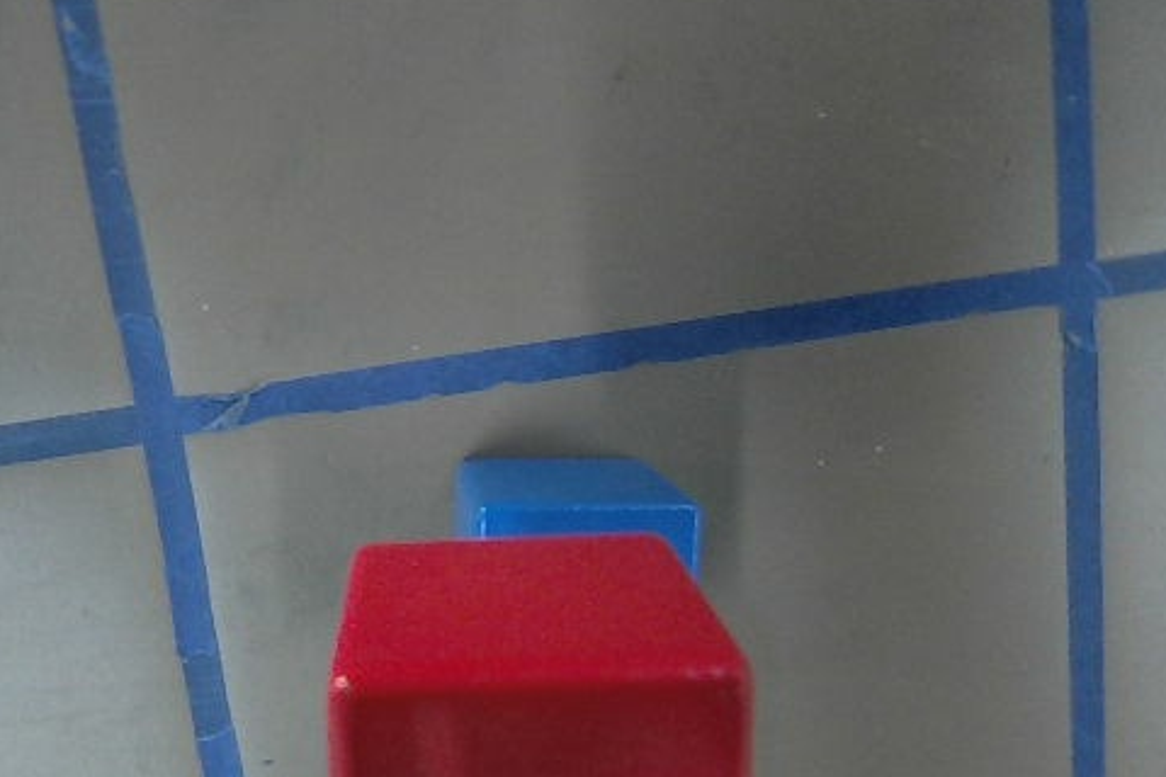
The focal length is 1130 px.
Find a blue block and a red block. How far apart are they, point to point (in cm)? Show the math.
Blue block: at (584, 508), depth ≈ 24.1 cm
Red block: at (540, 773), depth ≈ 13.4 cm
Offset across the image ≈ 3.1 cm
Depth offset = 24.1 - 13.4 = 10.7 cm
Total distance = √(offset across the image² + depth offset²) = √(3.1² + 10.7²) = 11.1 cm
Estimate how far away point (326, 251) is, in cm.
27.3
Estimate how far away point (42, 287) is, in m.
0.270
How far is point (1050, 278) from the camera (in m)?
0.288
